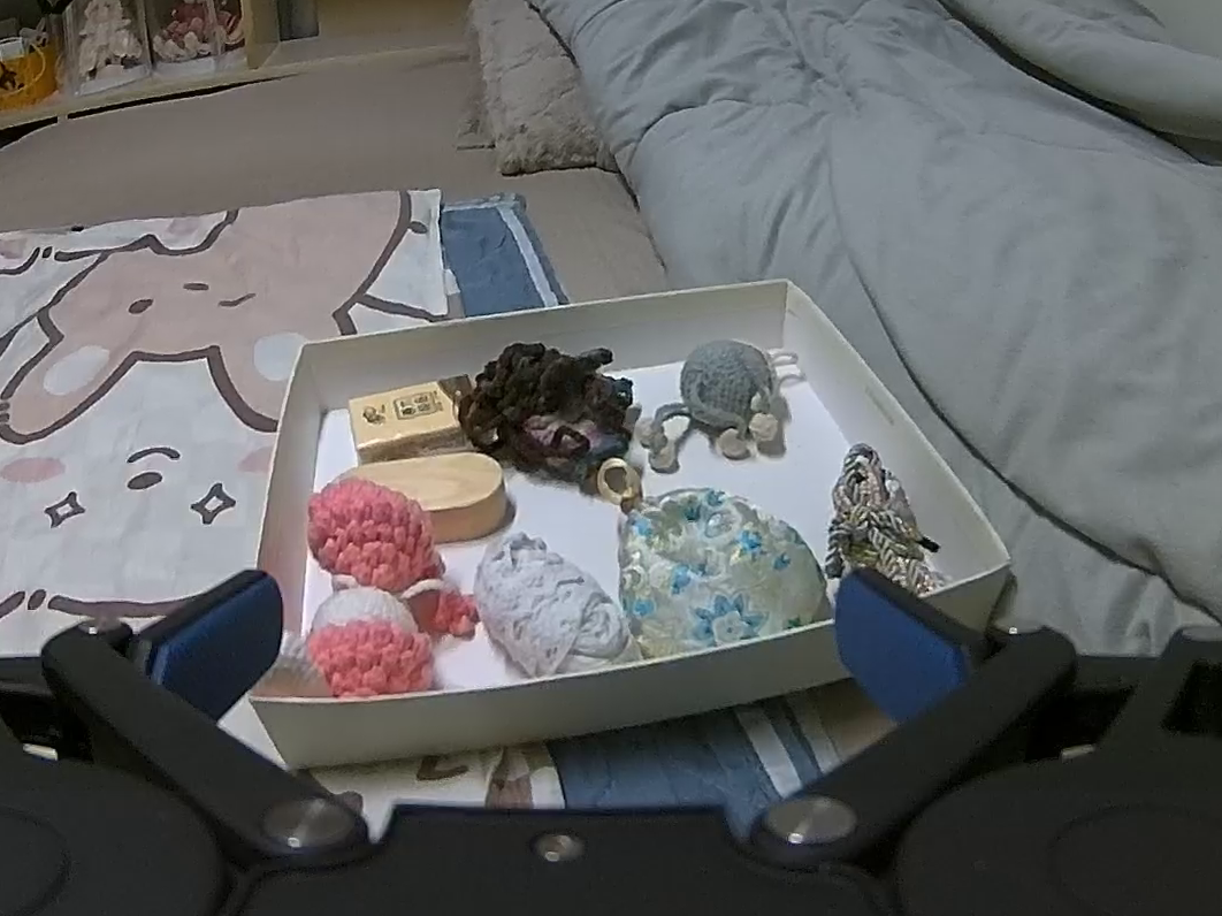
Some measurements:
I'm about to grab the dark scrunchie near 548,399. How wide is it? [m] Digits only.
0.097
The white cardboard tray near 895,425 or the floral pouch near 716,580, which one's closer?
floral pouch
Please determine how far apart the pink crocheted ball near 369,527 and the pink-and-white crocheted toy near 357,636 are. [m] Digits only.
0.052
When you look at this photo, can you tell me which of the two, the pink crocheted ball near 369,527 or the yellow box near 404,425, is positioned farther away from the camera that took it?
yellow box
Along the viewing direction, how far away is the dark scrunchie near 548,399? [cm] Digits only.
45.5
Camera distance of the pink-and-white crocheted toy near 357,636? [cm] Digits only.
31.2
